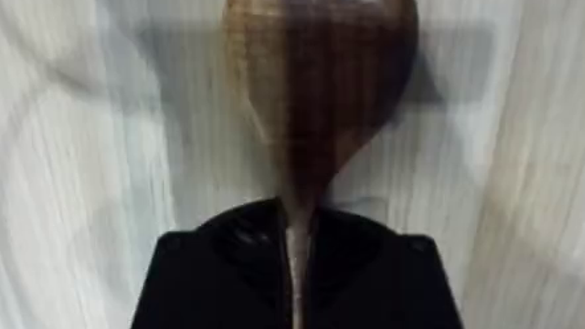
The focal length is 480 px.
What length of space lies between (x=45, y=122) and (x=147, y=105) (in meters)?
0.042

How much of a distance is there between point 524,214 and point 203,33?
0.505 feet

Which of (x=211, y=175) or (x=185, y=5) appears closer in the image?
(x=185, y=5)

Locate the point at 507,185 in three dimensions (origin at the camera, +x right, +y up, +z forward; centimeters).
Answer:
(9.1, -0.9, 20.4)

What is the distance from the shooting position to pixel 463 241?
0.708ft

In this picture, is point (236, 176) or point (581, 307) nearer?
point (236, 176)

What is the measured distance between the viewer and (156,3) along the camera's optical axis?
0.172 meters

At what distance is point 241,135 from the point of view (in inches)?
7.63

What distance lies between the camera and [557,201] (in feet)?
0.680

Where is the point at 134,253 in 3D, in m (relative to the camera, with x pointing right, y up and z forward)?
(-0.071, -0.040, 0.217)

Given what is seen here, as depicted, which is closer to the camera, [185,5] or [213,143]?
[185,5]

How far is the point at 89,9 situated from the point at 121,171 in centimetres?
6.4

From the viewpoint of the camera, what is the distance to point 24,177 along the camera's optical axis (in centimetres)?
20.1

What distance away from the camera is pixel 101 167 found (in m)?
0.199

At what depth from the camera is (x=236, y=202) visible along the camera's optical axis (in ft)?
0.677

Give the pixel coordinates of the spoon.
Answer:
(318,60)

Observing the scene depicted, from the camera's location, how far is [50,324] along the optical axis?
0.768ft

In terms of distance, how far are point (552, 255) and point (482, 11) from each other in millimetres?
118
